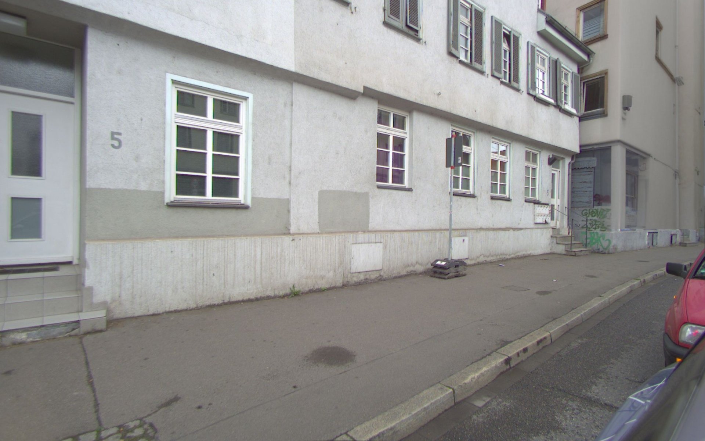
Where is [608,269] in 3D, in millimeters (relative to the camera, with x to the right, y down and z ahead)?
(6483, 1276, 9055)

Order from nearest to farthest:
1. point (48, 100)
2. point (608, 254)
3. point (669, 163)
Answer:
point (48, 100)
point (608, 254)
point (669, 163)

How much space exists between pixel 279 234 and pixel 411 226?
3.28 metres

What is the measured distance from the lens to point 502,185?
35.7 feet

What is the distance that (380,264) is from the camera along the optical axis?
23.6 feet

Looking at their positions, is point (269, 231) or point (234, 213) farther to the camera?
point (269, 231)

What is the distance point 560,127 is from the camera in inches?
489

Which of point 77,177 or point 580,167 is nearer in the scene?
point 77,177

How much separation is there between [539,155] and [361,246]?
8.59 meters

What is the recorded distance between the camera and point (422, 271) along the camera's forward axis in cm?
808

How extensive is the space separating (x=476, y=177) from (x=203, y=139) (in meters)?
7.10

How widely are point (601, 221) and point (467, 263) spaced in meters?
7.77

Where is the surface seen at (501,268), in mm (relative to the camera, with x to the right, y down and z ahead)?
(3728, 1220, 8846)

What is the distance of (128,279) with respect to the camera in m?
4.44

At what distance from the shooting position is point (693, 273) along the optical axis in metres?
3.69

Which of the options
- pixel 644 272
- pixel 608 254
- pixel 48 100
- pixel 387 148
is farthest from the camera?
pixel 608 254

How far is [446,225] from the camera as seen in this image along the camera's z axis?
880 cm

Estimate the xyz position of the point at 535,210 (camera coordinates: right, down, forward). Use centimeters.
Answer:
(612, -19, 1187)

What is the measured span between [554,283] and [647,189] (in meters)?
11.2

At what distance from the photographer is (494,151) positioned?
10.4 m

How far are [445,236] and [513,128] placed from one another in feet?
13.5

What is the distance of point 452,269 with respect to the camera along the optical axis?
7.61m

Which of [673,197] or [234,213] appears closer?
[234,213]
